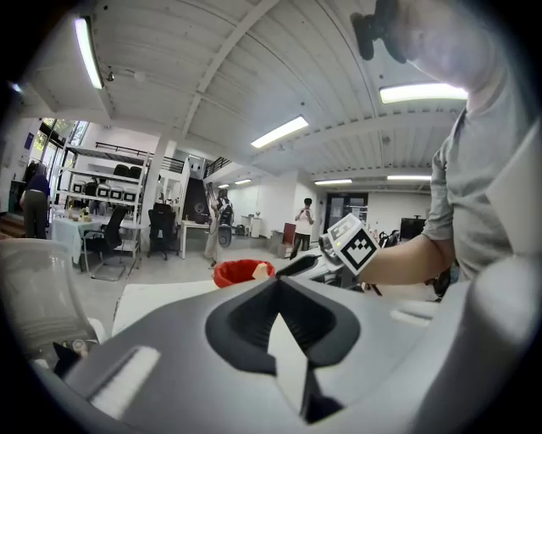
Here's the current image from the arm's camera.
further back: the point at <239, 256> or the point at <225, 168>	The point at <225, 168>
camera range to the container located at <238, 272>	0.43 m
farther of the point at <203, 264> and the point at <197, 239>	The point at <197, 239>
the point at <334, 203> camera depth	5.04 m
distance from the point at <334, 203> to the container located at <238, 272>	5.36 m
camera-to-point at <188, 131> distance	2.43 m
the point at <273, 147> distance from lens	3.01 m
